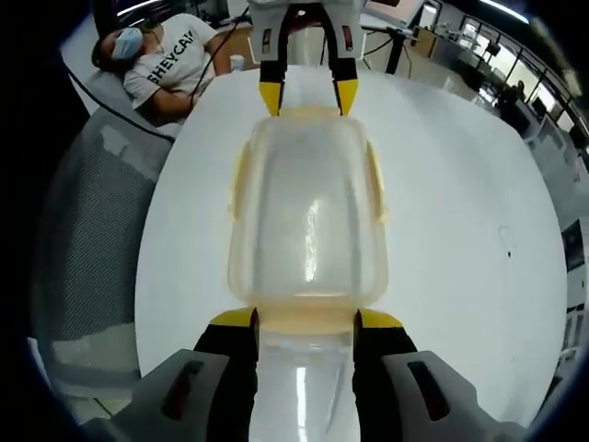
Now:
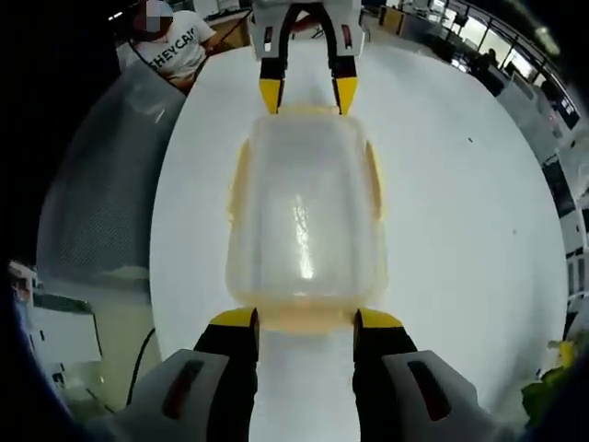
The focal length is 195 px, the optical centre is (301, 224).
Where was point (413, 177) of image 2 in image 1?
[427, 339]
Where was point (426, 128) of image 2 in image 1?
[467, 250]
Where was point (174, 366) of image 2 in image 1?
on the gripper
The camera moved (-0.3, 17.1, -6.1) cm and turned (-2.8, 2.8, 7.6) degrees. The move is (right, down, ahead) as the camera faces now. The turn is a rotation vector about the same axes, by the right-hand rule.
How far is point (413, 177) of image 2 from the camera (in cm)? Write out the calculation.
Same point in image 1: (427, 339)
Lens distortion: too large to triangulate
Depth by eye ≈ 23.4 cm
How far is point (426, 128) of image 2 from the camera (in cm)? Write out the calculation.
Same point in image 1: (467, 250)
Lens distortion: too large to triangulate
Depth by eye ≈ 27.0 cm
